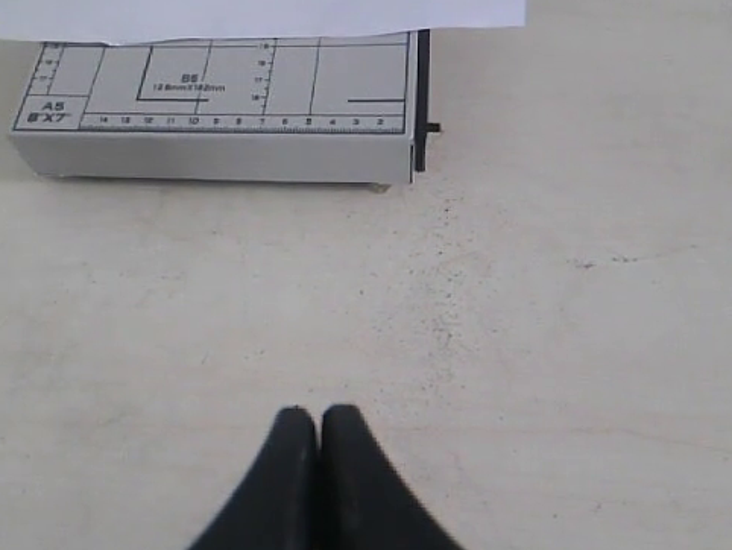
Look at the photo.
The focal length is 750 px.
Question: If I'm looking through this camera, how far away is the point at x=70, y=50?
Answer: That's 341mm.

Question: How far does the point at x=23, y=374 lie from the point of view of this shot?
Answer: The point at x=23, y=374 sits about 305mm away.

Question: If you stretched a string from the point at x=685, y=122 straight to the point at x=15, y=435, how long would it be?
Answer: Around 315mm.

Question: The point at x=529, y=330 is how far from the point at x=23, y=374?
Answer: roughly 207mm

Question: What's the camera depth reading for the point at x=15, y=435?
Answer: The depth is 293mm.

Question: Does the point at x=251, y=441 lie farther from the camera than the point at x=258, y=532? (yes/no)
Answer: yes

Question: How much distance separates the camera from the point at x=529, y=330?
Answer: It's roughly 302mm from the lens.

